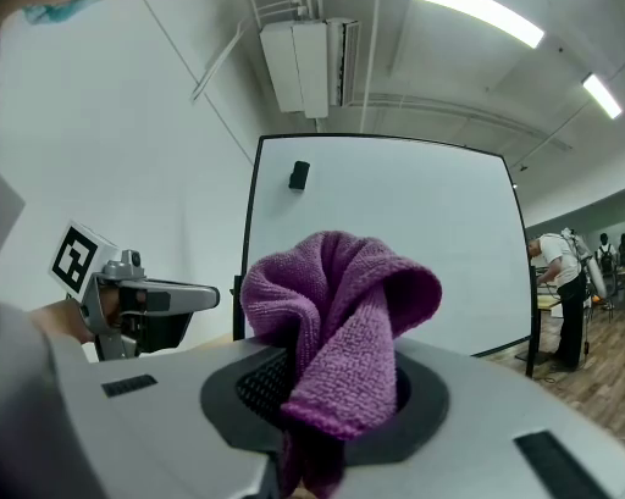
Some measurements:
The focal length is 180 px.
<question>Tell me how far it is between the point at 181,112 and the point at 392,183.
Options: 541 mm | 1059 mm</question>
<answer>1059 mm</answer>
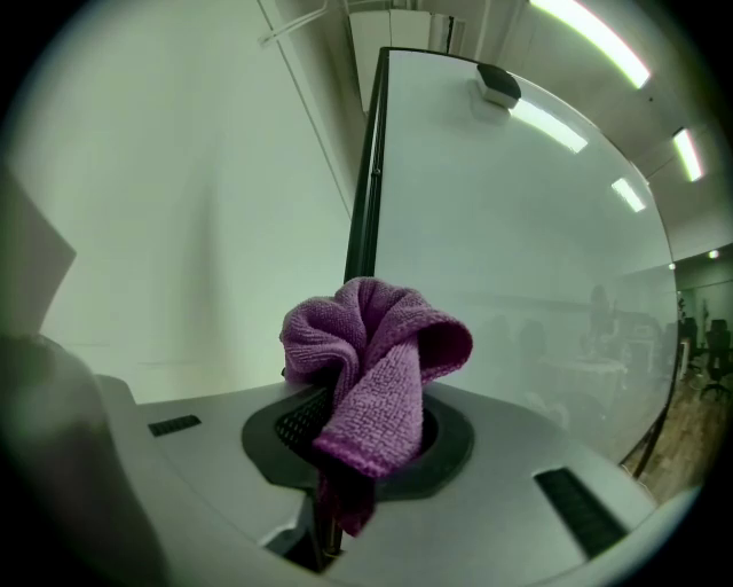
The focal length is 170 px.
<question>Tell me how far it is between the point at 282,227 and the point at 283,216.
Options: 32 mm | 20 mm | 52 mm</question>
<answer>52 mm</answer>
